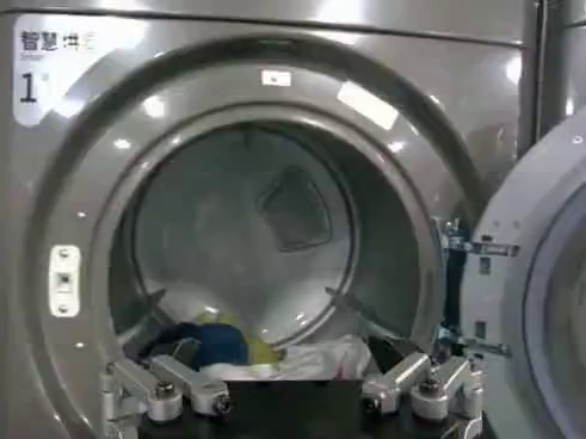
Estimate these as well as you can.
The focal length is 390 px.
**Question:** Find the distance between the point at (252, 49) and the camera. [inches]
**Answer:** 9.5 in

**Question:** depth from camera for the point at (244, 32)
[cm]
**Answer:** 23.7 cm

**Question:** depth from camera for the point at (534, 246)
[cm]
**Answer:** 21.1 cm

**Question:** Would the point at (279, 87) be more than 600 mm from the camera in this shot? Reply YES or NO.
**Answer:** NO

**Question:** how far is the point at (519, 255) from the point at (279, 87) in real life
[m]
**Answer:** 0.161 m

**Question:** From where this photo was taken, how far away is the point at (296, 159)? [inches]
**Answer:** 11.2 in

